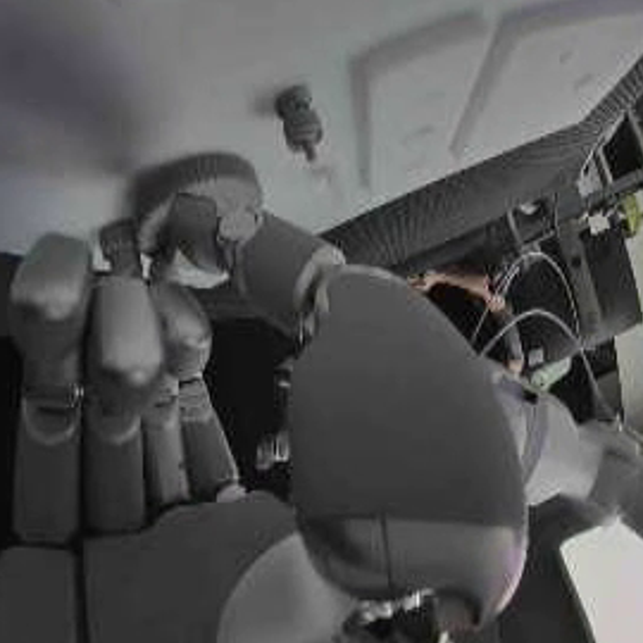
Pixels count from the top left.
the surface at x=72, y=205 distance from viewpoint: 9.9 cm
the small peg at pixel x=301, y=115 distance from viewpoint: 10.1 cm
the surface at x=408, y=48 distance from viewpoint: 9.8 cm
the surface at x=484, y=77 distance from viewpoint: 12.8 cm
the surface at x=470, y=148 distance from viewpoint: 21.3 cm
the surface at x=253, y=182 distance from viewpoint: 12.7 cm
